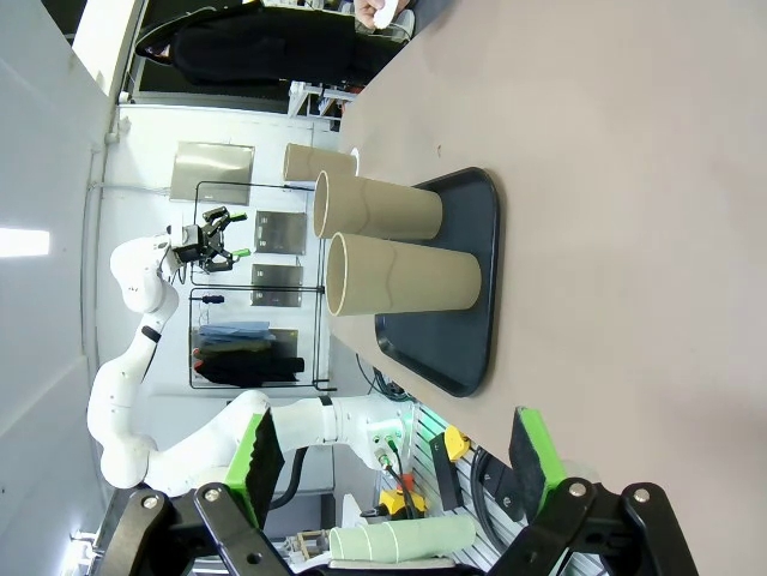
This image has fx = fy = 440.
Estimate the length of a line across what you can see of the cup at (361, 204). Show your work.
Physical span ≈ 16.6 cm
Endpoints: (314, 203), (441, 207)
Apparent span = √((441 − 314)² + (207 − 203)²) = 127 px
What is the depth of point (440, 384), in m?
0.530
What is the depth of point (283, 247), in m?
4.170
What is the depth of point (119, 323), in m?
3.734
